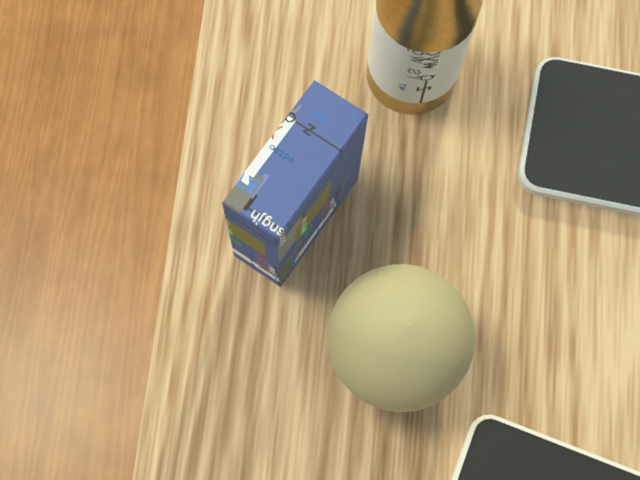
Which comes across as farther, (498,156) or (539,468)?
(498,156)

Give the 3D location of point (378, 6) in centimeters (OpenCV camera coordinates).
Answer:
(2.6, -10.5, 46.6)

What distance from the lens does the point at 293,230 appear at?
44.8cm

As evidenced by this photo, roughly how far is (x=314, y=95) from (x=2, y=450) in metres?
0.874

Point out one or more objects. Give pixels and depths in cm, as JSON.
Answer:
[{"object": "box", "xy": [296, 183], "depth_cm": 43.4}]

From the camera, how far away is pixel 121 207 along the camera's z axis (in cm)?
126.8

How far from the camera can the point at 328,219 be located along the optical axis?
51.6cm

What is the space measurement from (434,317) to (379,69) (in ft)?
0.447

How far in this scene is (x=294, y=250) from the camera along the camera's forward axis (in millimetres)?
480

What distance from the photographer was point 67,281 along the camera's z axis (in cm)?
124.0

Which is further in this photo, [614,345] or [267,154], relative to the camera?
[614,345]

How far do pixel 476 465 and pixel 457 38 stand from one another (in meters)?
0.195

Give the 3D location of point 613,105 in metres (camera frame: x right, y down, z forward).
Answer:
(0.151, -0.069, 0.531)

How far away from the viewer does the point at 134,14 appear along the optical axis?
134.2cm

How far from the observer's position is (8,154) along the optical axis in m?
1.284

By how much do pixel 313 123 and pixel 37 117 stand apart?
932 mm

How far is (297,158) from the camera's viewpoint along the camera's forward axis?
438mm

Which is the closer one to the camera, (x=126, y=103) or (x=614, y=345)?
(x=614, y=345)
